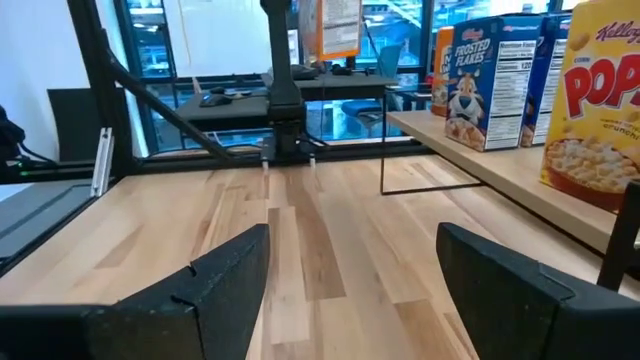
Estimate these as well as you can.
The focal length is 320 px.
Input: You're trying to reach the yellow cereal box at 592,148. Move left or right? Tell me briefly.
Output: The answer is right.
Input: How much space is there between your fingertips and the orange cereal box at 438,95? Tell me briefly.
Output: Close to 17.2 in.
Input: Along the tool's pointing axis, how far past the tip is the yellow cereal box at 592,148? Tell me briefly.
Output: 3.9 in more.
